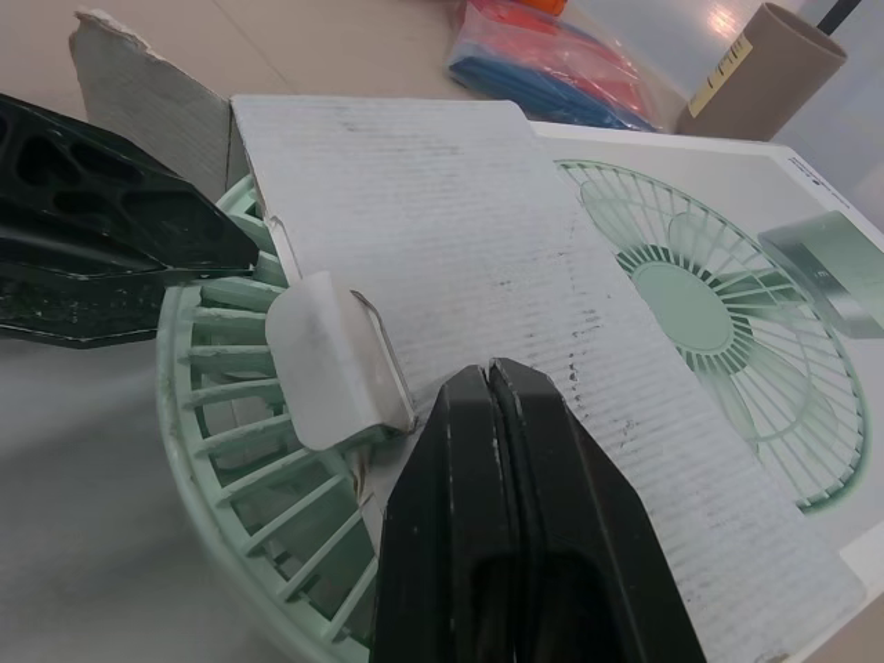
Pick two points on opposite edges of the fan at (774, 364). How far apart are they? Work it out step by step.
Actual span ≈ 10.2 cm
Endpoints: (631, 171), (857, 476)
Span in pixels = √((857 - 631)² + (476 - 171)²) = 380 px
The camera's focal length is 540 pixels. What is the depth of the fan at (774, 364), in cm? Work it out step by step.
Distance = focal length · actual span / span in pixels = 540 · 10.2 / 380 = 14.5 cm
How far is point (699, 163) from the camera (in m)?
0.191
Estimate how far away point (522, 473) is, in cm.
6.5
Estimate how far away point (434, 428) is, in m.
0.077
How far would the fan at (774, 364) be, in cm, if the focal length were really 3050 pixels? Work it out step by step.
Distance = focal length · actual span / span in pixels = 3050 · 10.2 / 380 = 81.9 cm
